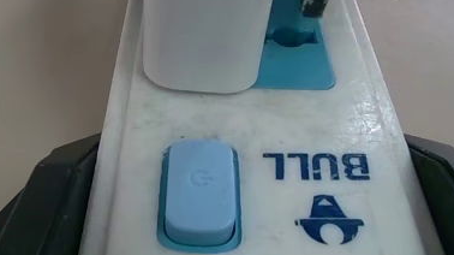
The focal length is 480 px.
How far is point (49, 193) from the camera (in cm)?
7.4
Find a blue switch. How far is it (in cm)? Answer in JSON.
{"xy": [198, 193], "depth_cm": 7.5}
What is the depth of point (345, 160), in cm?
8.5
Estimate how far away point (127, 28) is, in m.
0.112
